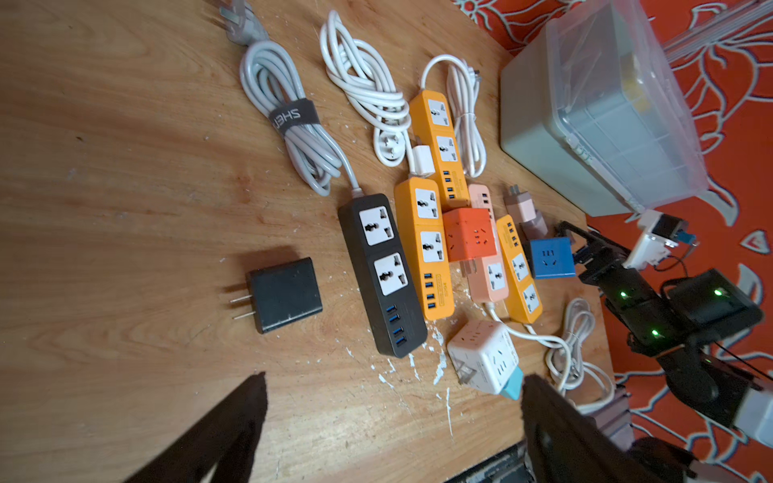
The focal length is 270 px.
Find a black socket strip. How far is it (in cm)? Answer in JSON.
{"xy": [380, 272], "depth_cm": 27.2}
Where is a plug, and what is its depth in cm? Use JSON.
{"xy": [285, 294], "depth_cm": 22.2}
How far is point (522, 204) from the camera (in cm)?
46.1
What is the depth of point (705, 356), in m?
0.353
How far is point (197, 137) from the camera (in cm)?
22.6
